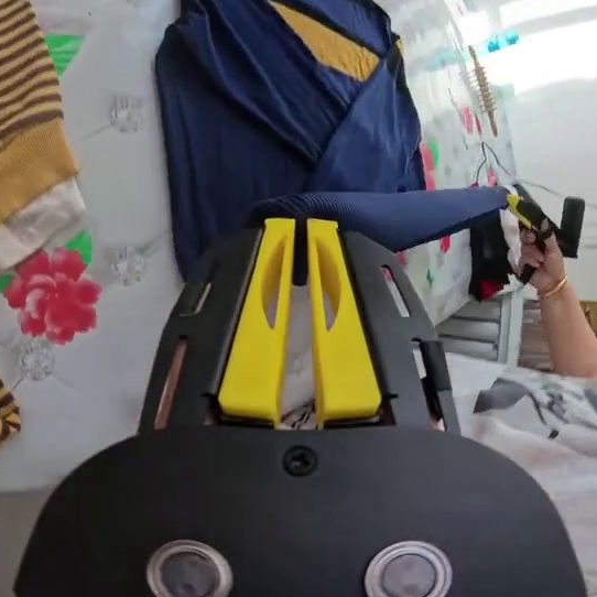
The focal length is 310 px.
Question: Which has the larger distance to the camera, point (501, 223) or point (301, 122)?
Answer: point (501, 223)

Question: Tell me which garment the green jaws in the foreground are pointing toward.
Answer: The jaws are yellow; they point toward a navy garment.

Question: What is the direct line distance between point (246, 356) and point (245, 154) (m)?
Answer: 0.257

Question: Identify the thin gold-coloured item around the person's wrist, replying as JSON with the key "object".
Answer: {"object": "bracelet"}

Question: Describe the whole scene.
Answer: A black gripper with yellow jaws faces a navy blue garment with a mustard section, laid out on a pale surface with a floral pattern. On the right, a person's hand works a second black and yellow gripper at the end of one of the garment's sleeves. Part of a striped garment is visible at the left edge.

